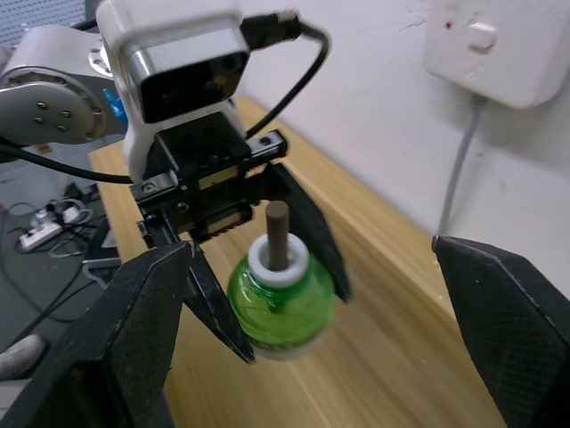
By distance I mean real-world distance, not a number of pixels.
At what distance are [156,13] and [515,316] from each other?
0.123 metres

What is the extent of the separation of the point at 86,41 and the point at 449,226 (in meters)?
0.354

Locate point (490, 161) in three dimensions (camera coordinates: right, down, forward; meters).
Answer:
(0.169, -0.041, 0.286)

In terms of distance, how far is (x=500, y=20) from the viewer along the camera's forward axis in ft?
0.688

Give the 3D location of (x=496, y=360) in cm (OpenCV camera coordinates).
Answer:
(4.5, 3.2, 7.4)

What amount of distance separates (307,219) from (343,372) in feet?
0.579

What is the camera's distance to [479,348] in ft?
0.262

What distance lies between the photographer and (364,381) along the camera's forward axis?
10.87 inches

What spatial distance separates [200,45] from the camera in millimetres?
110

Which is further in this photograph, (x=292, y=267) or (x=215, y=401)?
(x=215, y=401)

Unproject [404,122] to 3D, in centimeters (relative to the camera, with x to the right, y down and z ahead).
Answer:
(12.4, -9.3, 36.1)

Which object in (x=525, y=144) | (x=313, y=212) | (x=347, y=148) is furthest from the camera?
(x=347, y=148)

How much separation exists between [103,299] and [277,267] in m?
0.072

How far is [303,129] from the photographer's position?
572 millimetres

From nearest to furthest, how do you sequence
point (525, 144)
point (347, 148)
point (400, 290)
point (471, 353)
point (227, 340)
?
point (471, 353), point (227, 340), point (525, 144), point (400, 290), point (347, 148)

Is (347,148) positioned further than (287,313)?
Yes

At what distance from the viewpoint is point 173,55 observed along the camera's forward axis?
10.7 centimetres

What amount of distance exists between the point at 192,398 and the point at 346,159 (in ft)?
1.160

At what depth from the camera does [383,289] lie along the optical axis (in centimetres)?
33.6

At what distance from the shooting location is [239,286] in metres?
0.138

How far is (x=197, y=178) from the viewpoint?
147 mm

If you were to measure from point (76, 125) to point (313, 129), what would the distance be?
0.383m

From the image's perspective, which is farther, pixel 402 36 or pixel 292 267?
pixel 402 36
